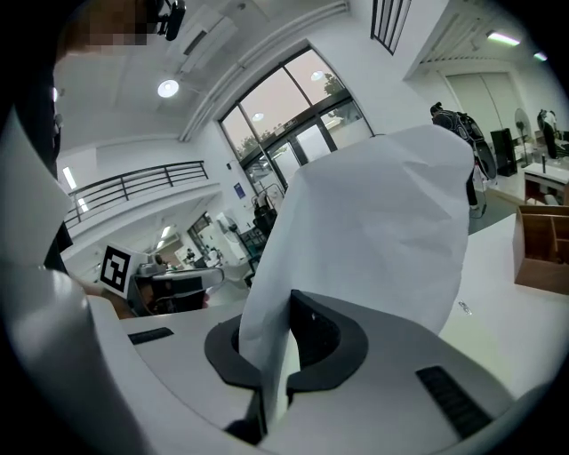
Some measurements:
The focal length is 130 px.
What's the spatial distance between the point at [223, 175] and the point at [292, 141] (feet)? Round it. Reply in plain English.
roughly 8 feet

depth of the point at [250, 164] relative to the point at [315, 130], how much more
(in feet) Round it. Reply in plain English.
Approximately 3 feet.

How far is it from the point at [367, 119] over to the point at [309, 137] (feet)? Round it. Reply in plain English.
Somewhere around 5 feet.

Which is farther away in this picture, the point at [257, 244] or the point at [309, 137]? Reply in plain English.
The point at [257, 244] is the more distant one.

